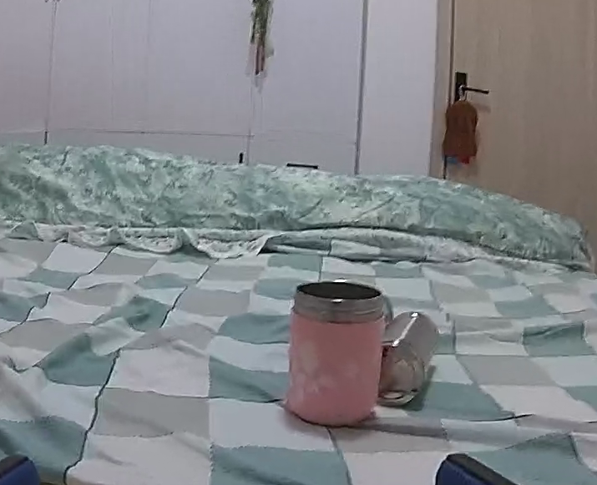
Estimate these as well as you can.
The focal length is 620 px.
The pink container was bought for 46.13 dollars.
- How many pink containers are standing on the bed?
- There is one pink container standing on the bed.
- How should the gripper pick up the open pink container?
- Grip its sides and keep it upright.
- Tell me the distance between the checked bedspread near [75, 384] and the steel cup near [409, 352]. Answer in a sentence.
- Measured point to point, the checked bedspread near [75, 384] and the steel cup near [409, 352] are 0.31 m apart.
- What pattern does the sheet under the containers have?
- Checks in green, grey and white.
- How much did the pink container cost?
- 46.13 dollars
